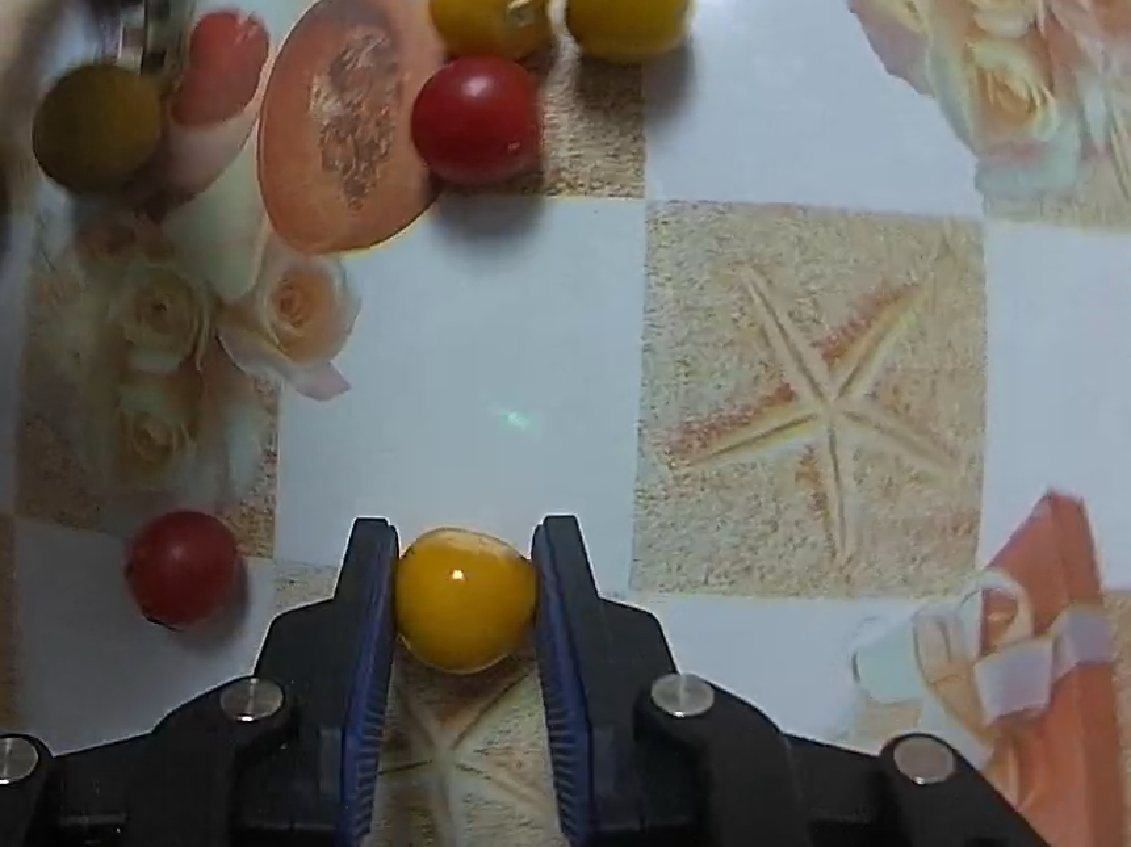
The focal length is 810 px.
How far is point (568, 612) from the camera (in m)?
0.092
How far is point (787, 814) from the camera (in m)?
0.055
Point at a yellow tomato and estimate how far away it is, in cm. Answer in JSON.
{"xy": [461, 586], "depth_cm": 10.8}
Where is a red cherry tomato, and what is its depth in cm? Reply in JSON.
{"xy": [476, 112], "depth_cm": 12.2}
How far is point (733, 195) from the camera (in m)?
0.129
